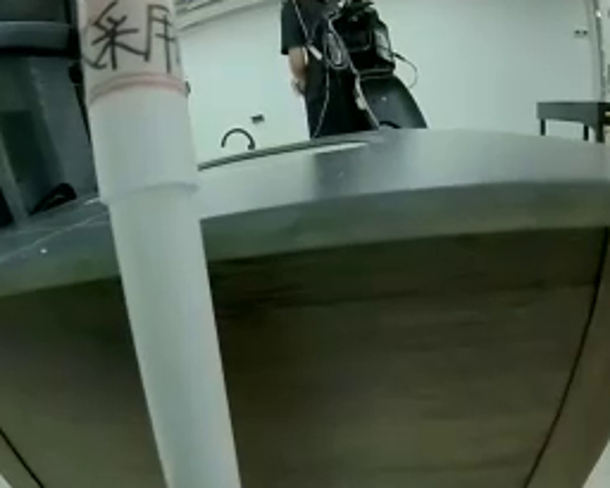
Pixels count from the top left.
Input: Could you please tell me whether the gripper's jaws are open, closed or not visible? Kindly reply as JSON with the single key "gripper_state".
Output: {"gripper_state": "not visible"}
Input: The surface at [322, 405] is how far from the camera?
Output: 16.2cm
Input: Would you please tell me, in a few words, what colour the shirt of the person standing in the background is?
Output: Black
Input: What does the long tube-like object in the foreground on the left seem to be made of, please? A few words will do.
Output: Plastic, it seems
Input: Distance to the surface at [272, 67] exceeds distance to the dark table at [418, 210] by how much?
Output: 431.7cm
